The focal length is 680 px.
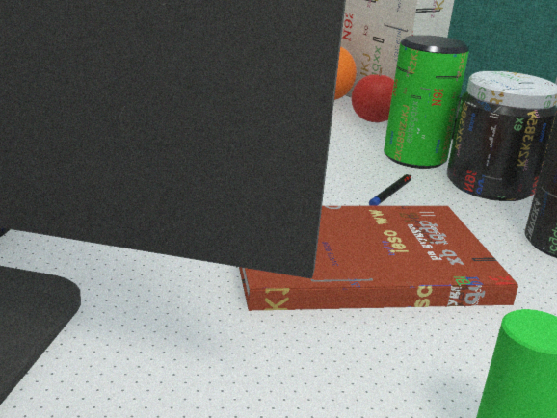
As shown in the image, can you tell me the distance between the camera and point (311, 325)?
432 millimetres

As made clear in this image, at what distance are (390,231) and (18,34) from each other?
0.323m

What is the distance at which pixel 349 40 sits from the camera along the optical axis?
0.898m

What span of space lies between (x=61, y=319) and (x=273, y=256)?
16.4cm

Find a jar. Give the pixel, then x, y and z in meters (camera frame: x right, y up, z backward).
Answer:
(502,135), at (0.196, 0.064, -0.605)

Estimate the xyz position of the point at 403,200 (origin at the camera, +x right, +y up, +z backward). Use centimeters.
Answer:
(11.2, 0.7, -62.0)

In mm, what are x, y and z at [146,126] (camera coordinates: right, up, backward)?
(-56, 35, -291)

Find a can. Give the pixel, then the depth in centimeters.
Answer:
(425, 100), 66.4 centimeters

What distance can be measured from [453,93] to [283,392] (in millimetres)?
400

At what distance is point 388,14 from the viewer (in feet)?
2.728

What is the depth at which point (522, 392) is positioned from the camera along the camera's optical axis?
12.09 inches

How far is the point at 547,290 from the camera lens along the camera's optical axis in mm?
495

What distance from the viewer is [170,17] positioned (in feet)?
0.884

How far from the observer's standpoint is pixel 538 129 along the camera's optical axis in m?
0.603

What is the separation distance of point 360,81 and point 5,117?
0.564m

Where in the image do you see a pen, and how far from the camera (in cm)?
(390, 190), 62.2 cm

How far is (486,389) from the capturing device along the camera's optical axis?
0.327 metres
